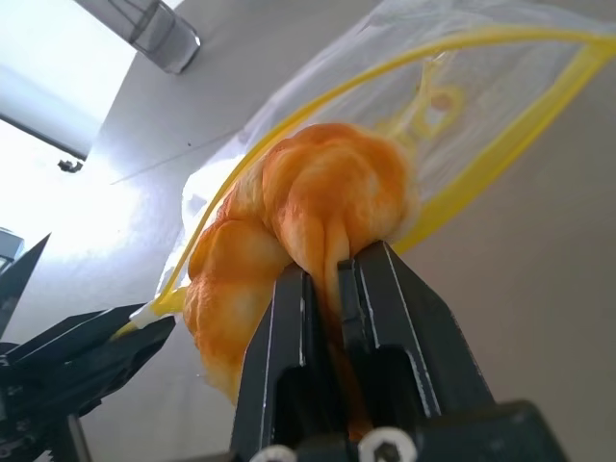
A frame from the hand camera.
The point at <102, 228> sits 46.3 cm from the camera.
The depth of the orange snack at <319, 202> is 8.0 cm.
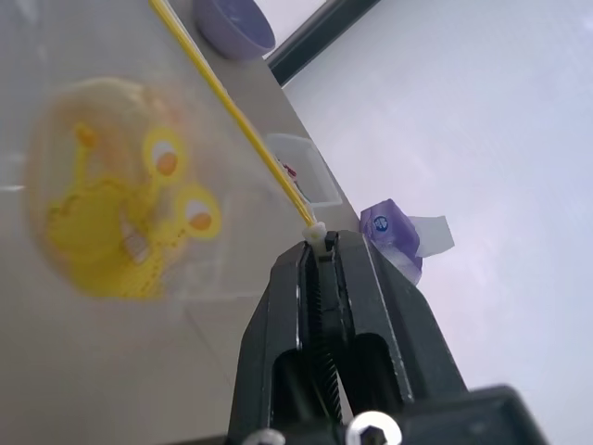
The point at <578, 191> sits 63.9 cm from the camera.
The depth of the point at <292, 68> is 86.7 cm.
